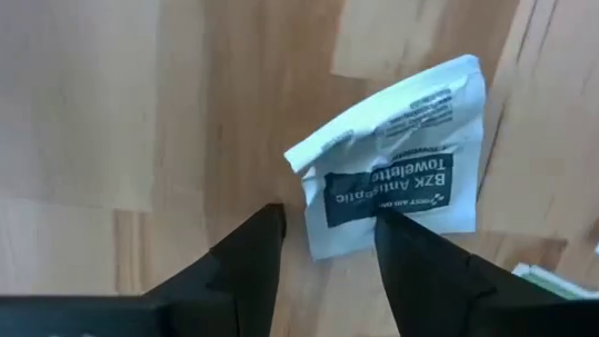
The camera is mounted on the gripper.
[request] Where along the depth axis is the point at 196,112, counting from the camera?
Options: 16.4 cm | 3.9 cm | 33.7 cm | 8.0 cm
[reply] 8.0 cm
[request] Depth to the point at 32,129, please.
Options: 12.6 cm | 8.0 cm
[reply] 8.0 cm
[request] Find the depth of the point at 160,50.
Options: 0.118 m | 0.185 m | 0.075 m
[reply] 0.075 m
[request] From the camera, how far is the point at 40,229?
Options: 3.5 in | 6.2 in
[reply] 3.5 in
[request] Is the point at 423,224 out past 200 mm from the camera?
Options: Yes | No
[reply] No
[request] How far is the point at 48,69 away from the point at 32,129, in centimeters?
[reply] 1.5 cm
